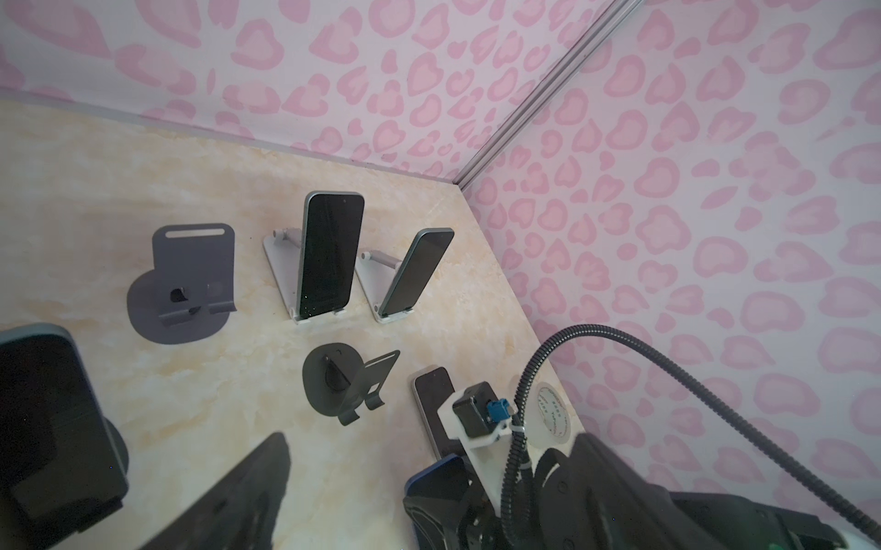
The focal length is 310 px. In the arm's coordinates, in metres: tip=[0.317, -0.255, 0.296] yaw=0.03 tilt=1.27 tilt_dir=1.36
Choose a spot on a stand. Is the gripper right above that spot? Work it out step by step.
Stand: at (179, 300)
Going straight down, the gripper lands at: (230, 521)
Offset right in the image ≈ -0.107 m
Offset up in the image ≈ 0.139 m
Image right, in the arm's axes = (cos(yaw), sin(yaw)) = (cos(0.03), sin(0.03)) = (1.000, 0.030)
Image up, in the arm's axes = (-sin(yaw), cos(yaw)) = (-0.030, 1.000)
Move = offset right × image right + offset up × image up = -0.107 × (1.000, 0.030) + 0.139 × (-0.030, 1.000) = (-0.111, 0.136) m
Goal = tip + move = (0.317, -0.255) + (-0.111, 0.136) = (0.206, -0.119) m
Length of the move = √((-0.111)² + 0.136²) = 0.176 m
Lined up (within 0.02 m)? 0.176 ≥ 0.02, so no
